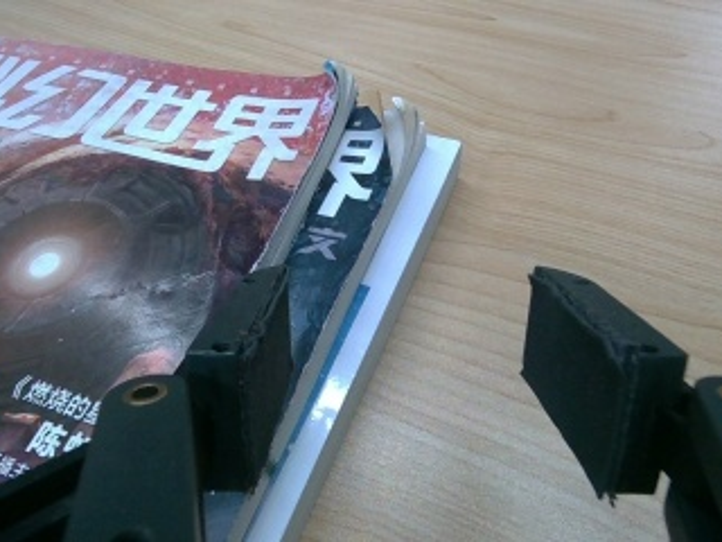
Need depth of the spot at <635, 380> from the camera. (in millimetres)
67 mm

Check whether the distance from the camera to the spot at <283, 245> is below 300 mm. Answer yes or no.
yes

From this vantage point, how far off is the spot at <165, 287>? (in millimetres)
137 mm

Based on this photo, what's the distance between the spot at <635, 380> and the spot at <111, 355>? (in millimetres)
119 mm

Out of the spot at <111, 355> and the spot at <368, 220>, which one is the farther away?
the spot at <368, 220>

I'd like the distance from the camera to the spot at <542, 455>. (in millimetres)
139 mm

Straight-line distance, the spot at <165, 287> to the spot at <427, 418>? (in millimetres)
85 mm

